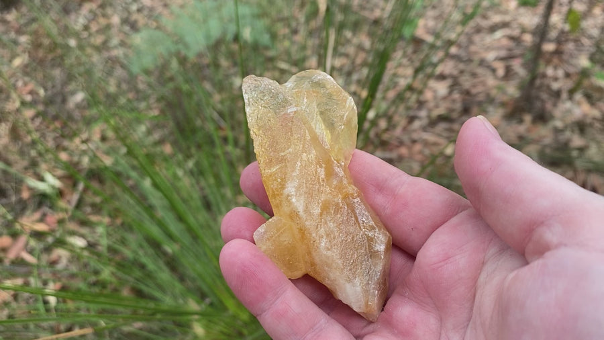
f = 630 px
**Check whether the point at <356, 259> lies at a greater depth than the point at <578, 197>. (yes/no)**
yes

**What's the camera depth reading for the honey calcite crystal seen at <317, 189> in cm?**
21.6

**Along the viewing direction, how far away is the point at <449, 263> in cm?**
20.8

**Depth reading at the point at <275, 290> in cm?**
20.8

**Could you tell me how far apart the honey calcite crystal seen at <317, 189> and the point at <356, 259> really are in cm?**
2.7

**how far away is the point at <275, 290> from the point at <449, 263>
Answer in cm.**
5.8

